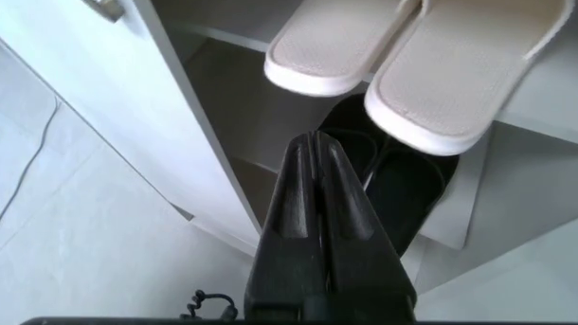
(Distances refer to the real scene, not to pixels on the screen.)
> Determine the distance from the point at [127, 228] to the point at [7, 162].
Approximately 22.4 in
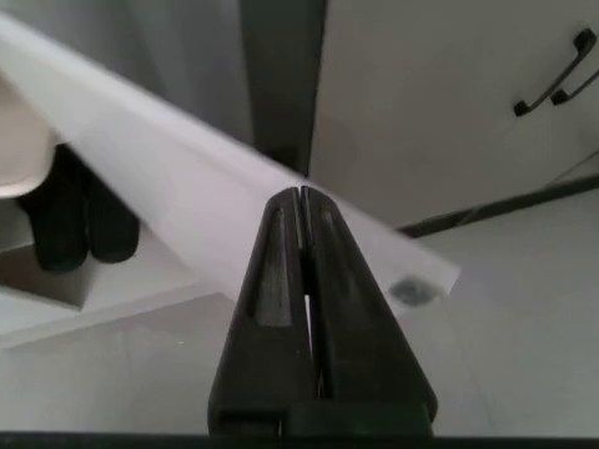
> Determine the distance from the point at [582, 206] to the point at [25, 367].
Approximately 57.8 in
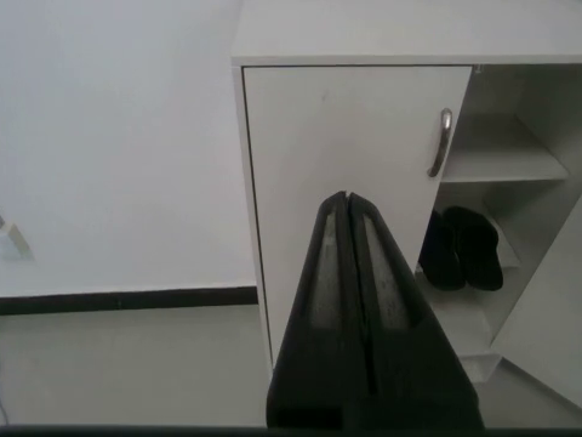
> Determine the distance from the point at [133, 330] to the point at [546, 350].
Approximately 35.1 in
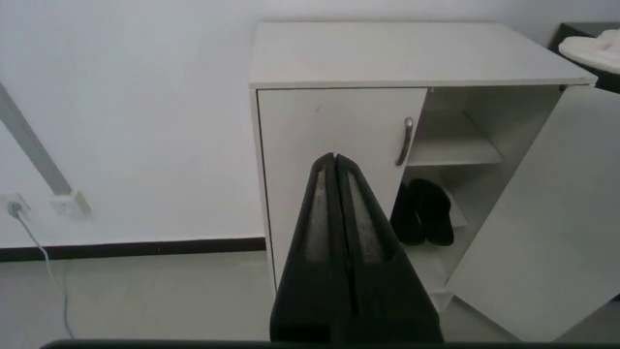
> Determine the distance from the point at [465, 190] to the point at [546, 100].
Approximately 11.6 in
